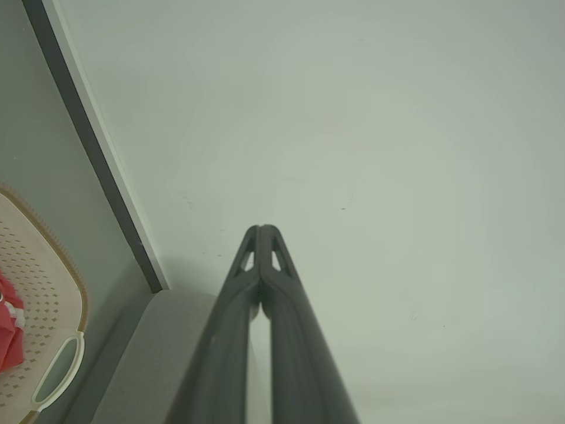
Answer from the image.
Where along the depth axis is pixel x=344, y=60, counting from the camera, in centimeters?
57.4 centimeters
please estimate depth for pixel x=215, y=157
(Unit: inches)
28.3 inches
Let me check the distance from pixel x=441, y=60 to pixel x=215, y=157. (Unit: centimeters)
50.9 centimeters
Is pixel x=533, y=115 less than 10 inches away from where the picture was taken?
No
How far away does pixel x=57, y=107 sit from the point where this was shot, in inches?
21.4 inches
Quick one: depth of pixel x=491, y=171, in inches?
24.7 inches
